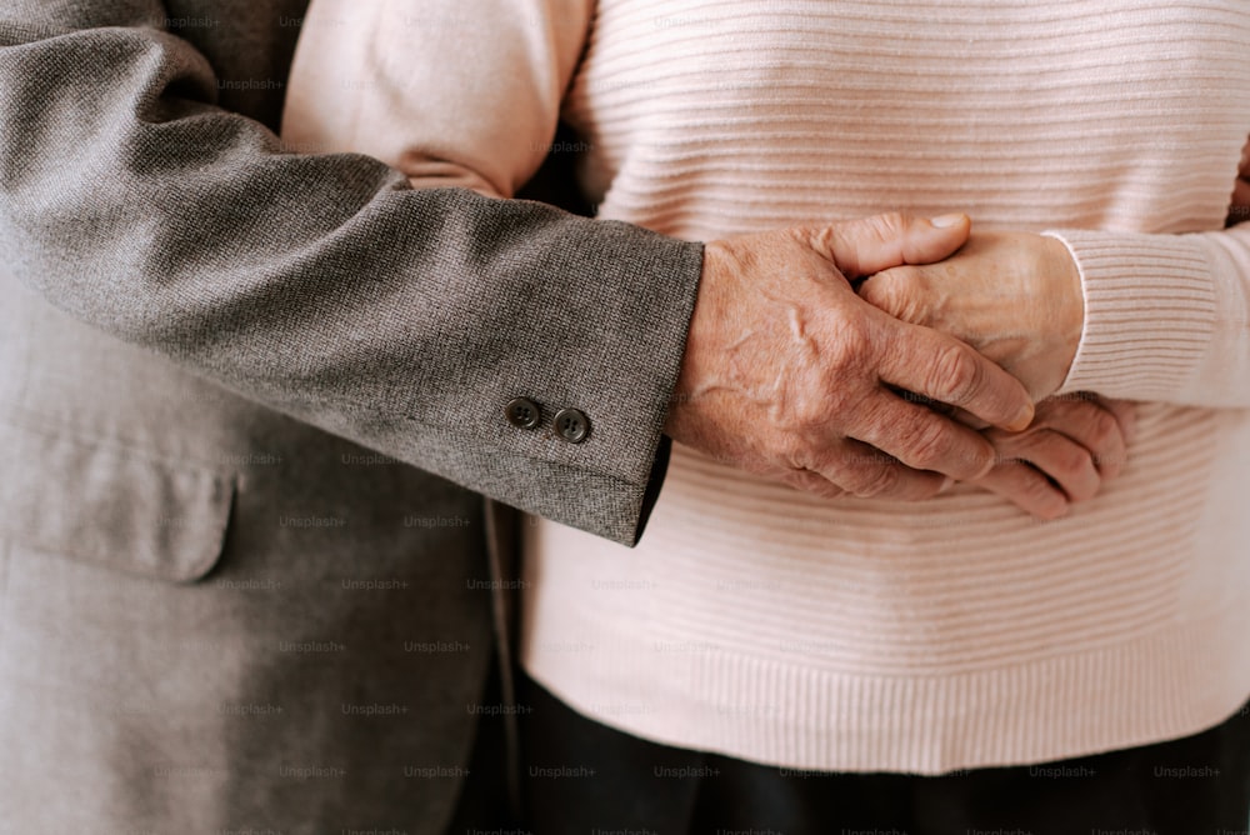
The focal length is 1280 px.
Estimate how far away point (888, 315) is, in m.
0.511
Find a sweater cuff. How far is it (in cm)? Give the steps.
Location: (1139, 313)
Edge pixels: (1138, 234), (1141, 399)
Size in the image = sqrt((1141 - 1138)^2 + (399 - 234)^2) = 165 px
Real size ≈ 7.0 cm
Distance from the camera = focal length * real size / size in the image = 1280 * 7.0 / 165 = 54.3 cm
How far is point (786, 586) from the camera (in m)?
0.607
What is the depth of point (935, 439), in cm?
52.0
